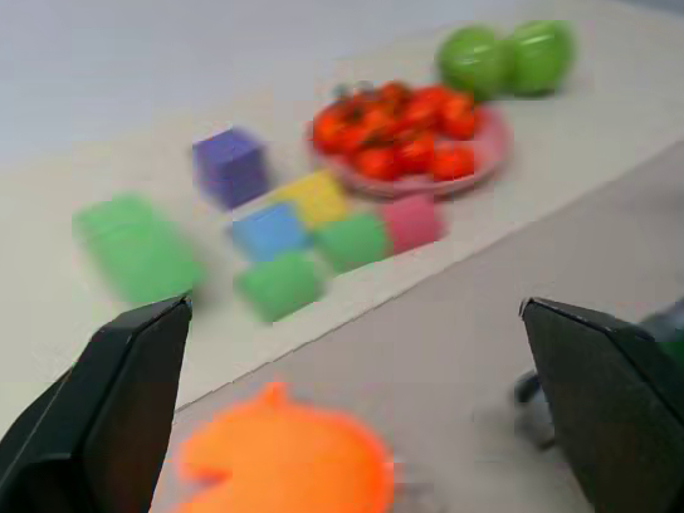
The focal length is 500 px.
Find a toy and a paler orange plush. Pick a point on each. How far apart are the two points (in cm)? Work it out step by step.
Toy: pixel (230, 161), depth ~ 42.2 cm
Paler orange plush: pixel (301, 477), depth ~ 22.5 cm
Offset across the image ~ 20.2 cm
Depth offset = 42.2 - 22.5 = 19.7 cm
Total distance = sqrt(offset across the image**2 + depth offset**2) = sqrt(20.2**2 + 19.7**2) = 28.2 cm
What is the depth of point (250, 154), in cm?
42.9
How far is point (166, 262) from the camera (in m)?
0.336
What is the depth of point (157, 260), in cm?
33.5
